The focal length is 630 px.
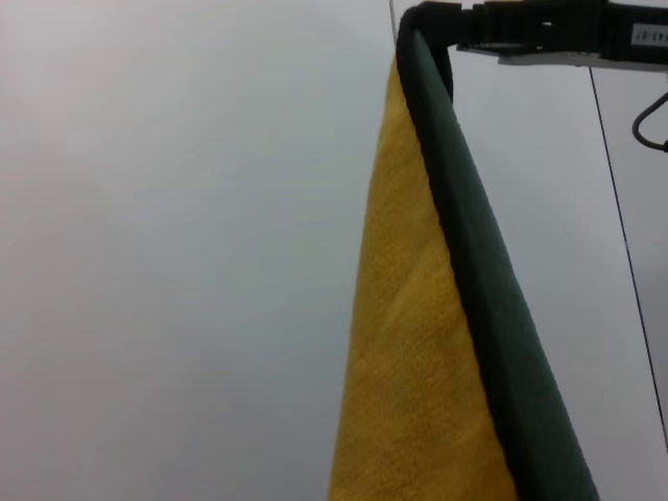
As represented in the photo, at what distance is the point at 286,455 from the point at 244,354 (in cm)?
9.1

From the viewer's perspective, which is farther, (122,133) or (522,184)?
(522,184)

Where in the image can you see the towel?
(416, 397)

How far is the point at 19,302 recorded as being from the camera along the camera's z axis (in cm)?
44.9

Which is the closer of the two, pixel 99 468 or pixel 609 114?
pixel 99 468

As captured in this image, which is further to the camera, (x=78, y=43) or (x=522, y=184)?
(x=522, y=184)

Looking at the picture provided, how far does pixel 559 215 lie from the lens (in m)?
0.738

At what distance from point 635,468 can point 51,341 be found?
0.671m

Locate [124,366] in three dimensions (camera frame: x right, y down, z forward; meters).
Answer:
(-0.150, 0.084, 0.472)

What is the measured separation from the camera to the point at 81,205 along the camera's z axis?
472 millimetres

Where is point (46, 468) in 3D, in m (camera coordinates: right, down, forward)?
(-0.195, 0.149, 0.445)

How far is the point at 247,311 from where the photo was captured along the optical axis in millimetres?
519

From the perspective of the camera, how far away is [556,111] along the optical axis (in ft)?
2.426

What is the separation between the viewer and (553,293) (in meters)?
0.729

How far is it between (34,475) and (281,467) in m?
0.183

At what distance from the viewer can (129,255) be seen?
48.3 centimetres

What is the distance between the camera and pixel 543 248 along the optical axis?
0.724 metres

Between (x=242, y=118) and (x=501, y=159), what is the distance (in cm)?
30.2
